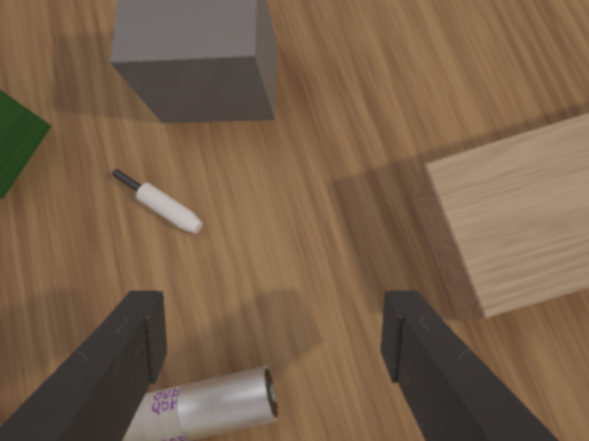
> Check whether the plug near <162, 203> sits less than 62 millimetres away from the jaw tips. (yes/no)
No
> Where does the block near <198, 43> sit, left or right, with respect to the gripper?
left
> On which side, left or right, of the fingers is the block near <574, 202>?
right
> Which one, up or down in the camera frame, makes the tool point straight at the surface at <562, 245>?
up
